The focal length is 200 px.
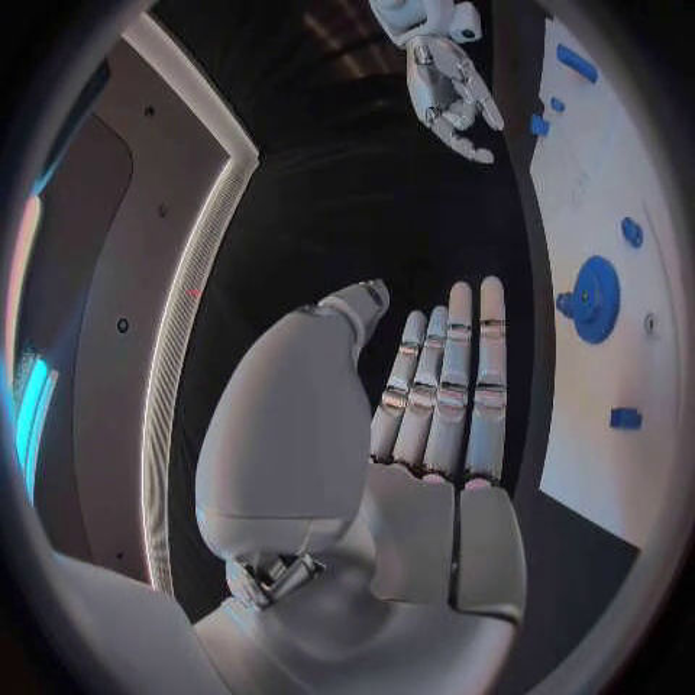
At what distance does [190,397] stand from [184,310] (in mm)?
387

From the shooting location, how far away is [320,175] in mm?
814

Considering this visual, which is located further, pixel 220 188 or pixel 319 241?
pixel 220 188

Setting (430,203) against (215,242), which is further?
(215,242)

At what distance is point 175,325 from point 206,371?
349mm

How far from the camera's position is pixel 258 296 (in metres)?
0.708

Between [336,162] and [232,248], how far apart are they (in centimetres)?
65.0

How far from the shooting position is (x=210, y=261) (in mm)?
939

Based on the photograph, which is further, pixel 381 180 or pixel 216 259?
pixel 216 259

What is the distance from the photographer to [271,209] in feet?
2.876

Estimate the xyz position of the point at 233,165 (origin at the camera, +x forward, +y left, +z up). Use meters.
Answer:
(1.041, 0.842, 1.044)

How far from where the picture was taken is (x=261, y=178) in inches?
41.84

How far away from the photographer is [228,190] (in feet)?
3.345

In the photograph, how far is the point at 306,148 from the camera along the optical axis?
0.968 meters

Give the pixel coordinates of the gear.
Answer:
[594, 300]

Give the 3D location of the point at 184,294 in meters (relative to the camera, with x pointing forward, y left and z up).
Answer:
(0.828, 0.897, 0.227)

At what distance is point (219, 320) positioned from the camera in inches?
30.15

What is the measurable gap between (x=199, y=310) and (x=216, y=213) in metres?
0.525
